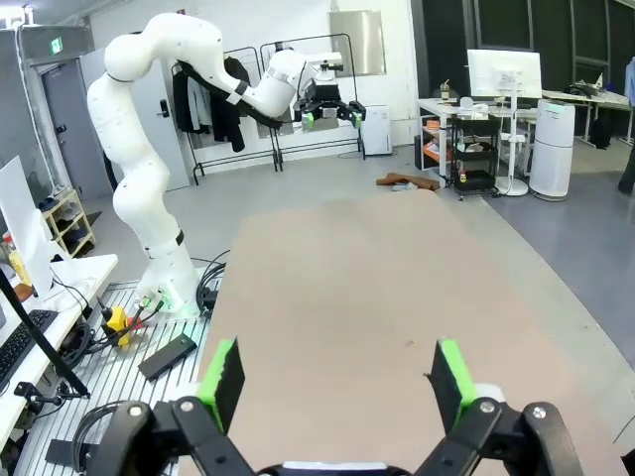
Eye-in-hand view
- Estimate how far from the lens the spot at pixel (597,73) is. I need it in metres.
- 3.71m
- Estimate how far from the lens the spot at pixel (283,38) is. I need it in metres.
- 3.54m
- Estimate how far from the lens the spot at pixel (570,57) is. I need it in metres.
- 3.63m
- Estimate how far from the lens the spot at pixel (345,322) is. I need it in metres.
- 0.61m
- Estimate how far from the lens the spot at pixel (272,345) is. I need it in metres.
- 0.59m
